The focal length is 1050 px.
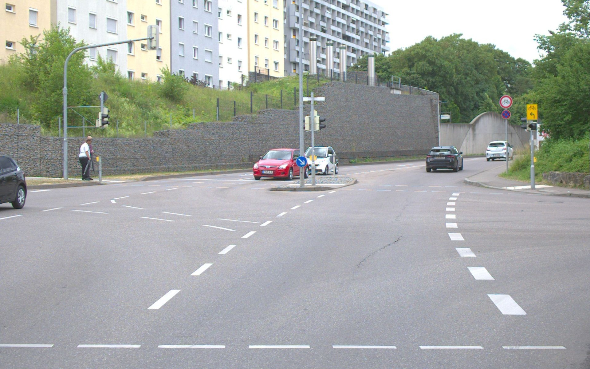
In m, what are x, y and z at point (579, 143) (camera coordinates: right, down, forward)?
(12.33, -1.58, 45.34)

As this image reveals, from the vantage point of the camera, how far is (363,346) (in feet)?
29.0

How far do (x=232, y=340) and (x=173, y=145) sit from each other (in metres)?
47.0

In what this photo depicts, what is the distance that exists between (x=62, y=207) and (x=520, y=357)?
21.1 m

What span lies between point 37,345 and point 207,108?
5658 centimetres

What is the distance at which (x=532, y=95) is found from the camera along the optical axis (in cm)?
5006

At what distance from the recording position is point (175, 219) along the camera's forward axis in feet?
79.4

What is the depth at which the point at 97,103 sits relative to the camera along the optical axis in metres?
50.2

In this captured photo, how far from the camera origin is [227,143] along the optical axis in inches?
2437

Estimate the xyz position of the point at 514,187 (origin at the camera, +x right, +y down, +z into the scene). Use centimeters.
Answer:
(882, 27, 4196)

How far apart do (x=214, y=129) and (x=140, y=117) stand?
4957 mm

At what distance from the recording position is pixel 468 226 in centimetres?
2303

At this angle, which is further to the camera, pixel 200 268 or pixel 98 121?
pixel 98 121

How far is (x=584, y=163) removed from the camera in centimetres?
4212

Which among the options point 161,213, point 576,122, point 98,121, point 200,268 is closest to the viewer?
point 200,268

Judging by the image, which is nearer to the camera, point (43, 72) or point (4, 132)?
point (4, 132)

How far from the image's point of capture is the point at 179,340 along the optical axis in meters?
9.07

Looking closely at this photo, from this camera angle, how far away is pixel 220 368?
7.90m

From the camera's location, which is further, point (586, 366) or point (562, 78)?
point (562, 78)

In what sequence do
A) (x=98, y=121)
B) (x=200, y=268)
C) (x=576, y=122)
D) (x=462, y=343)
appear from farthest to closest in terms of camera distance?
(x=98, y=121) > (x=576, y=122) > (x=200, y=268) > (x=462, y=343)

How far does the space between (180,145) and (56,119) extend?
7.97 metres

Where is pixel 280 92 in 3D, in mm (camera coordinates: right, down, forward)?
(-929, -6413, 77306)

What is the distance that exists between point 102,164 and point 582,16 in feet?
83.4
